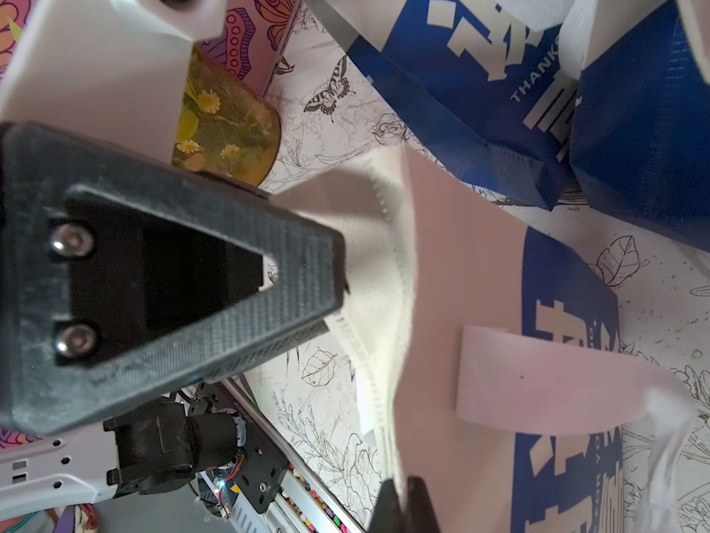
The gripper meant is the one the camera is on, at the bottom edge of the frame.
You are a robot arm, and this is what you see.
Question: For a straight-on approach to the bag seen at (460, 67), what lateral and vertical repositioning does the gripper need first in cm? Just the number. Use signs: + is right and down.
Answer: +3.2, -9.7

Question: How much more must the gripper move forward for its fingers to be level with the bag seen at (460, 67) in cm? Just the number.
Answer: 18.4

